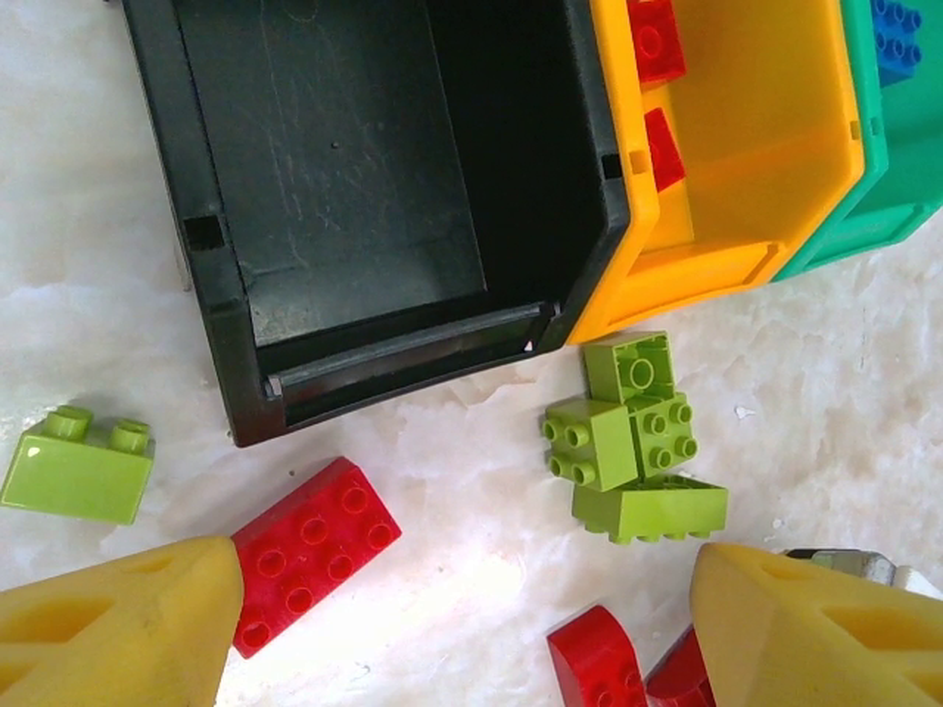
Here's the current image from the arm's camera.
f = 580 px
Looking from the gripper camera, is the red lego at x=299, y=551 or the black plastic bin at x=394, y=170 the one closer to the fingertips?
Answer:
red lego
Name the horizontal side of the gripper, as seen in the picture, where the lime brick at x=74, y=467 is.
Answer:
left
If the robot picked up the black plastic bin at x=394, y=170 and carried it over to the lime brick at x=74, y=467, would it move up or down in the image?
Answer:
down
